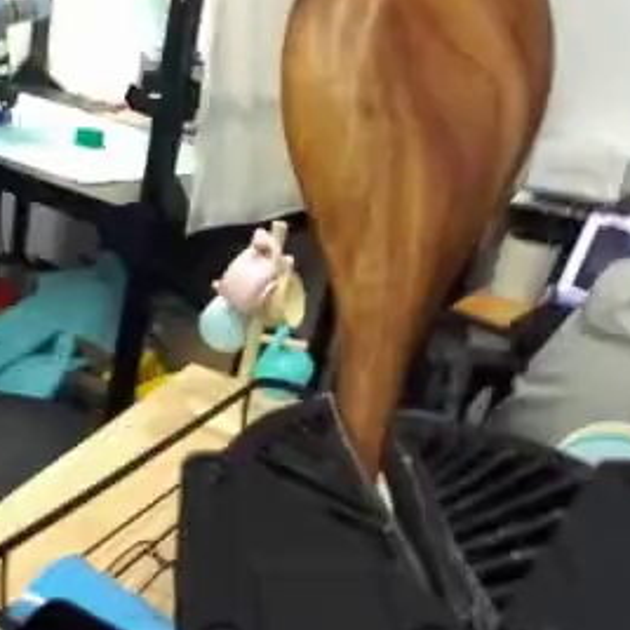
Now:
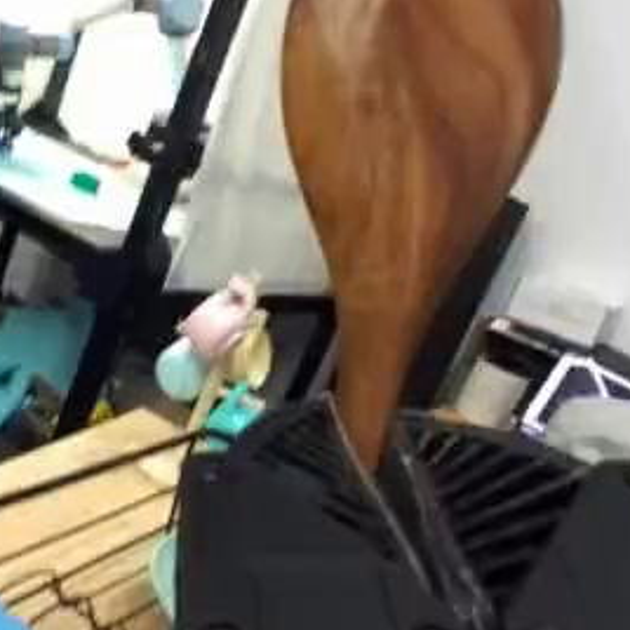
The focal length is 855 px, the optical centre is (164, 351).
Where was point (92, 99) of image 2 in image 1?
[78, 50]
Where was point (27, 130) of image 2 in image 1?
[21, 96]
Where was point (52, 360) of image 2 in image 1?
[92, 320]
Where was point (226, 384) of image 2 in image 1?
[268, 330]
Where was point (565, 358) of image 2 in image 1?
[592, 219]
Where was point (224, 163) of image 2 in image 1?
[223, 95]
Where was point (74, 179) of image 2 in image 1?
[78, 138]
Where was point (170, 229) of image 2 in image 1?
[182, 169]
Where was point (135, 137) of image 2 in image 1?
[132, 91]
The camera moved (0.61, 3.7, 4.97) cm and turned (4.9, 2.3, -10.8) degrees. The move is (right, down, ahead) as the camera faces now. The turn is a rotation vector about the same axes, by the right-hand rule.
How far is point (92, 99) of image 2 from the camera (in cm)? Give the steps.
Same point in image 1: (78, 50)
Lens distortion: small
Without the rotation = (78, 50) rotated by (-4.9, -2.3, 10.8) degrees = (96, 115)
Parallax in y = 115 − 99 = 16 px
Pixels from centre = 115 − 351 = -236 px
Depth = (focal length × move down − pixels from centre × move ahead) ÷ parallax = (855 × 3.7 − (-236) × 4.97) ÷ 16 = (3163.5 − (-1172.92)) ÷ 16 = 4336.42 ÷ 16 = 271.0 cm
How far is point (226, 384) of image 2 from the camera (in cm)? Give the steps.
Same point in image 1: (268, 330)
Lens distortion: small
Without the rotation = (268, 330) rotated by (-4.9, -2.3, 10.8) degrees = (229, 419)
Parallax in y = 419 − 384 = 35 px
Pixels from centre = 419 − 351 = 68 px
Depth = (focal length × move down − pixels from centre × move ahead) ÷ parallax = (855 × 3.7 − 68 × 4.97) ÷ 35 = (3163.5 − 337.96) ÷ 35 = 2825.54 ÷ 35 = 80.7 cm
